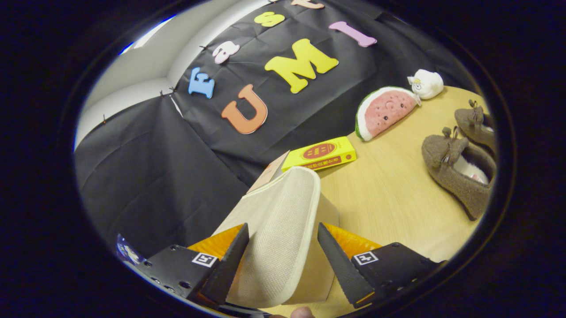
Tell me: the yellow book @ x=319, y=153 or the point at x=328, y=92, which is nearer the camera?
yellow book @ x=319, y=153

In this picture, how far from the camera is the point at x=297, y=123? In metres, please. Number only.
0.815

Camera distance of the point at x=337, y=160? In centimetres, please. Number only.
45.1

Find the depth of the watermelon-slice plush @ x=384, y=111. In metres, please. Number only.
0.382

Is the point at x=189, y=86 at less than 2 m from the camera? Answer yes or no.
Yes.

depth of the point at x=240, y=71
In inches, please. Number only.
28.6

